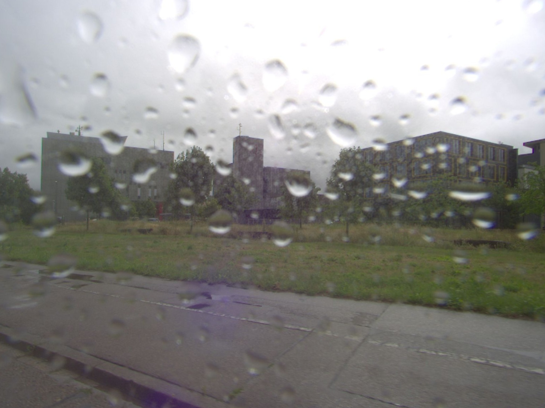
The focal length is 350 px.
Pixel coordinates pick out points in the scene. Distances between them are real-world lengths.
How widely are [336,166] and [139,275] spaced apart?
15.2m

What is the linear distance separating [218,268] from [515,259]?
36.2ft

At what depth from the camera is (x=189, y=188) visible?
25928mm

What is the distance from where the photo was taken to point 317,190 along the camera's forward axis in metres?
37.6

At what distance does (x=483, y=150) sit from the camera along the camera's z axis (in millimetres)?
68014

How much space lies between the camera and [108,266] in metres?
9.22

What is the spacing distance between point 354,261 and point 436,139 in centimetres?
5734

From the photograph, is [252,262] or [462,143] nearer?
[252,262]

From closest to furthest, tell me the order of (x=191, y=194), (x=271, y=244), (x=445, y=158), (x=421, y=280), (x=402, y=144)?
(x=421, y=280) → (x=271, y=244) → (x=191, y=194) → (x=445, y=158) → (x=402, y=144)

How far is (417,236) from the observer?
22998mm

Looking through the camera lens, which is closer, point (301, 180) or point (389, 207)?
point (301, 180)

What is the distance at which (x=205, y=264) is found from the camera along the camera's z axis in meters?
10.0

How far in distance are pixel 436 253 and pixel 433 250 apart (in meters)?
2.12

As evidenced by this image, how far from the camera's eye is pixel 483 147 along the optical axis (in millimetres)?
68050

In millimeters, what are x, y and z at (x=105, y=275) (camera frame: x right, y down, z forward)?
(-4139, 1698, 8335)

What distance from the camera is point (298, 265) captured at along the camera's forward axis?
1041 centimetres

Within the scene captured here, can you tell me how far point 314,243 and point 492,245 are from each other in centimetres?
873

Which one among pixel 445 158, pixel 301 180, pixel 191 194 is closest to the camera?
pixel 191 194

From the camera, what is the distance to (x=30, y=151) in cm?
1347

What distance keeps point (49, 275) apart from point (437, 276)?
9250 mm

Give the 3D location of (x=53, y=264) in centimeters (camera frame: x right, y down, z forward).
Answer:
(-642, 171, 975)

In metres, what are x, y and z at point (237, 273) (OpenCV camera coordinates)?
(-0.87, 1.64, 8.52)

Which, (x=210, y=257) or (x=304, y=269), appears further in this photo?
(x=210, y=257)
